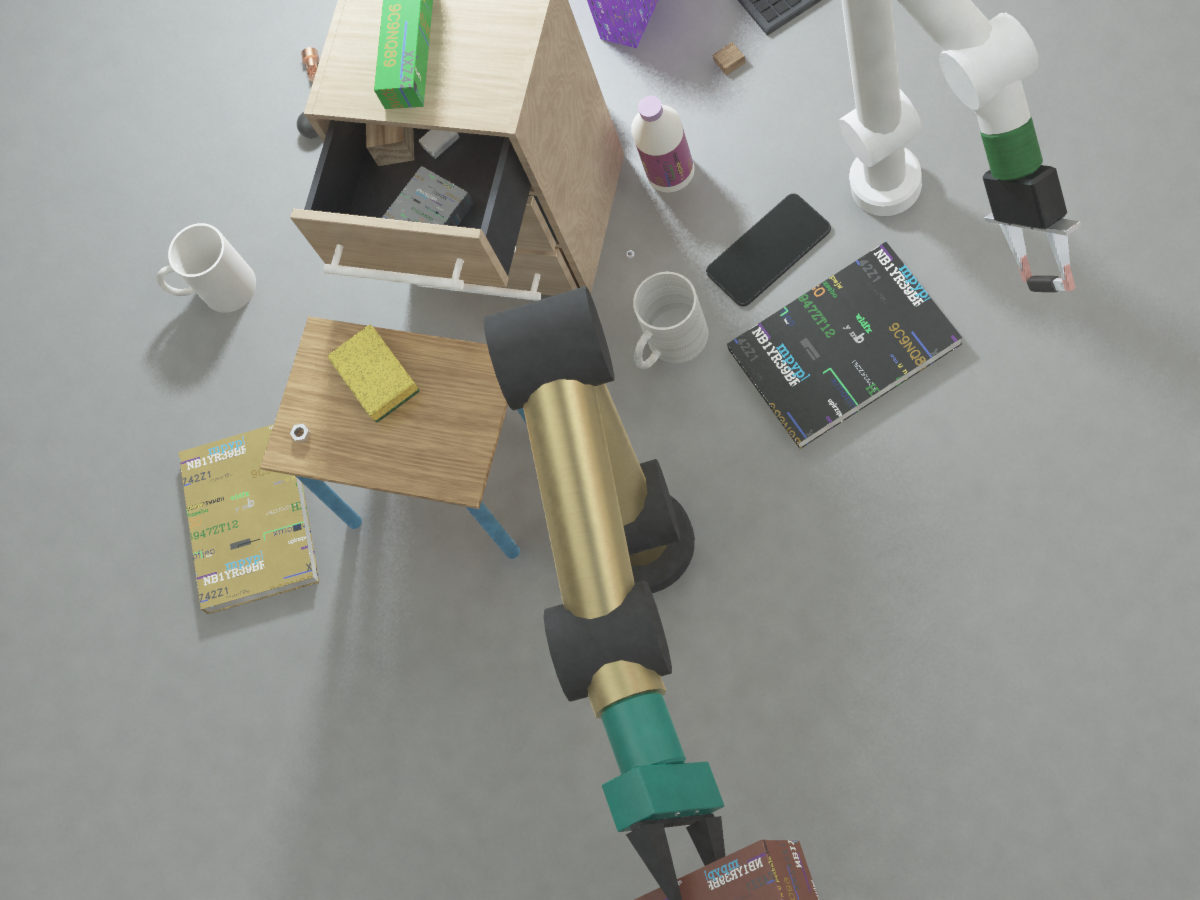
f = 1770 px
the book at (844, 344) observed depth: 7 feet
estimated depth of the point at (45, 567): 8 feet
the bolt at (310, 61) z-depth: 8 feet
line length the bolt at (310, 61) to the box at (430, 201): 2 feet
measured depth of the point at (707, 213): 8 feet
